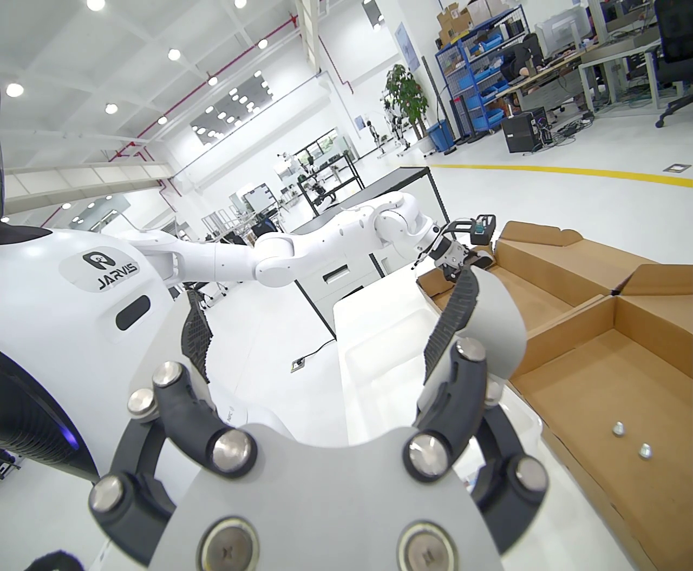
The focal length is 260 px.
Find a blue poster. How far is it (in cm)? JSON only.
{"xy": [403, 44], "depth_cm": 393.4}
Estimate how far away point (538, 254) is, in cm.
54.7
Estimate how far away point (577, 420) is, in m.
0.32
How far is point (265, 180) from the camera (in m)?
6.23
